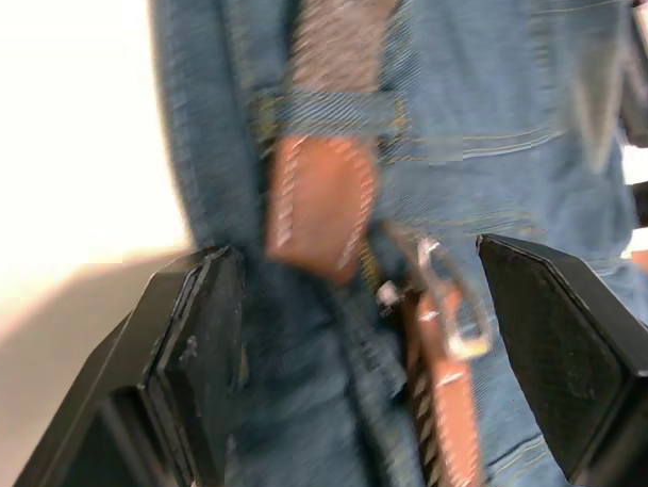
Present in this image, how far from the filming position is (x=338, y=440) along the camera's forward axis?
10.3 centimetres

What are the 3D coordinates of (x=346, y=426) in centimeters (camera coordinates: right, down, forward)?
(0.6, 4.6, 10.5)

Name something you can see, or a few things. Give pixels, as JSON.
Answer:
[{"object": "buckle", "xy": [446, 299]}]

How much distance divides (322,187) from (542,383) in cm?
6.6

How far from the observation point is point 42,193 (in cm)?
8.4

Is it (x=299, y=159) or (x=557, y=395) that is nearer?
(x=557, y=395)

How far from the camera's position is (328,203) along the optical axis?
0.362ft

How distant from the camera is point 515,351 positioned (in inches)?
3.47

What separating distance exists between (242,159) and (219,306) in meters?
0.042

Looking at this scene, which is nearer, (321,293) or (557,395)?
(557,395)

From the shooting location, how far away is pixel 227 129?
10.6 cm

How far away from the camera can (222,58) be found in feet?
0.353

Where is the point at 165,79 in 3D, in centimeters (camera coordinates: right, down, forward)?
(-3.9, -4.0, 10.1)

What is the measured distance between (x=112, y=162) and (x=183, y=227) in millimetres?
21

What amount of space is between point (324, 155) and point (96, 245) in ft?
0.190

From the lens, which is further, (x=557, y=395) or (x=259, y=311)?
(x=259, y=311)

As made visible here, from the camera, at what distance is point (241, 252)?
10.4cm

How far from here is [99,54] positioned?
94 mm
